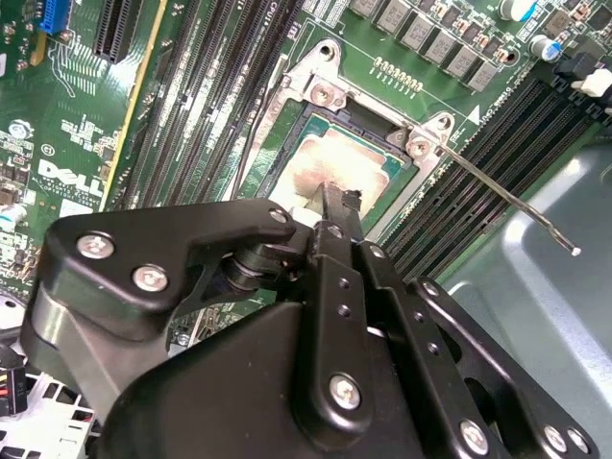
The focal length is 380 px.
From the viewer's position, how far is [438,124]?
0.156 metres

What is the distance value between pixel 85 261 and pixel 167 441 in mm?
33

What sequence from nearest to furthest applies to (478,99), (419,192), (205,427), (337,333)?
(205,427) < (337,333) < (478,99) < (419,192)

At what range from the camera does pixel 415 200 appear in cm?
17.9

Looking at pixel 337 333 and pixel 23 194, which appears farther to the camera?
pixel 23 194

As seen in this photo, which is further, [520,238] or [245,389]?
[520,238]

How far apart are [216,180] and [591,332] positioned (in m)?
0.159

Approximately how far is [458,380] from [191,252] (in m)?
0.064

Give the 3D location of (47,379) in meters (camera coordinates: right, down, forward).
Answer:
(-0.167, 0.097, 0.243)

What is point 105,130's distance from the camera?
15.2 cm

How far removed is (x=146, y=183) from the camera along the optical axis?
0.539 ft

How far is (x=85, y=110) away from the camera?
147 mm

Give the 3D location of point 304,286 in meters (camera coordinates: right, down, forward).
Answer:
(0.000, 0.015, 0.099)

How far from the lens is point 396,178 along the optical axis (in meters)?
0.167

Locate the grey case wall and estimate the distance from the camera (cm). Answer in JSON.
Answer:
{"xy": [557, 325], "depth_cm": 15.0}

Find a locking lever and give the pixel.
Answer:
(509, 198)

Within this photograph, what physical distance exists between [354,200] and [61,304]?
116mm

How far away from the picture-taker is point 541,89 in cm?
14.6

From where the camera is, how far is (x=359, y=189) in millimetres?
164
